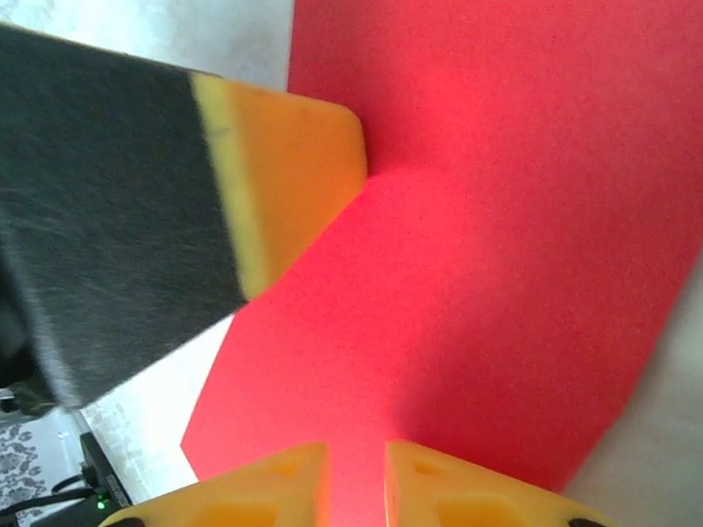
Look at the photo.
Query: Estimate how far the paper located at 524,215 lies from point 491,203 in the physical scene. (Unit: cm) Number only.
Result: 0.6
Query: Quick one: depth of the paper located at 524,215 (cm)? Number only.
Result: 8.0
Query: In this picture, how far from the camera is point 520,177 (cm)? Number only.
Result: 7.9
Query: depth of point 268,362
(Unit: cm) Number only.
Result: 15.4
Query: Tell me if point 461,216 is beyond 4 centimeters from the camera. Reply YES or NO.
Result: YES
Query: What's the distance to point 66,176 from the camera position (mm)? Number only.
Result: 54
